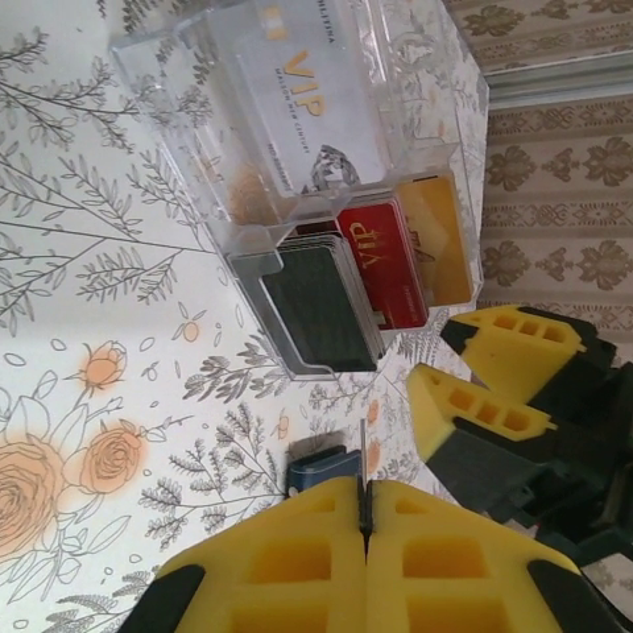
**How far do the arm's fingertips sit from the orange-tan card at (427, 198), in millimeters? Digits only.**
200

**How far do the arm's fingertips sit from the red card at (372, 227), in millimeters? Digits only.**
186

